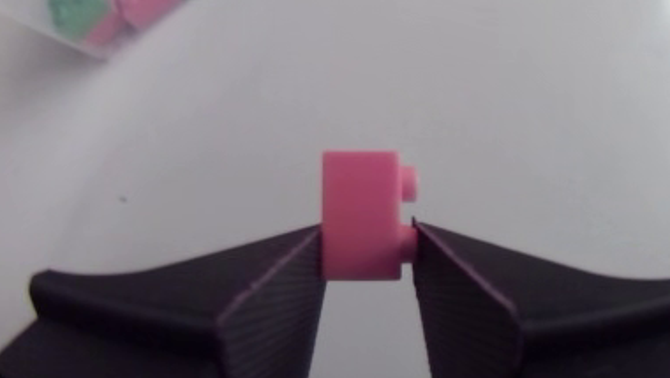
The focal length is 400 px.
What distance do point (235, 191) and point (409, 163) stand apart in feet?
0.28

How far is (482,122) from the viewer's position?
183 millimetres

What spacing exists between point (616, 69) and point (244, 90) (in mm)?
207

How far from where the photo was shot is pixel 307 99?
7.54 inches

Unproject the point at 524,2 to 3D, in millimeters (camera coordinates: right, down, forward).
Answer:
(105, -101, 186)

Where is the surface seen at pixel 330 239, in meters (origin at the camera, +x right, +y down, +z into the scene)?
(-0.001, 0.012, 0.097)

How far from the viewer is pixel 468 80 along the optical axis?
18.5cm

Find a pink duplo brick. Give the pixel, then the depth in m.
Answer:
(360, 193), 0.096 m

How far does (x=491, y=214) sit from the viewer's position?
17.8 cm

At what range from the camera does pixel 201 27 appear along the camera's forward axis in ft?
0.66

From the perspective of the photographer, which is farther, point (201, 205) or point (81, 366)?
point (201, 205)

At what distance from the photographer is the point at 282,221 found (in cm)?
18.7

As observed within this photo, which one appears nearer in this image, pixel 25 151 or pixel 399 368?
pixel 399 368

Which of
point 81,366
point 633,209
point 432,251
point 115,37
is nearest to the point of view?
point 81,366

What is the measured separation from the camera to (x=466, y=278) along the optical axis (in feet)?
0.21

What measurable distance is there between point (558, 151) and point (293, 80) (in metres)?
0.14

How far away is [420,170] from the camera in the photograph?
183 mm

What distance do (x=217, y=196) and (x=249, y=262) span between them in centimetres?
12.7
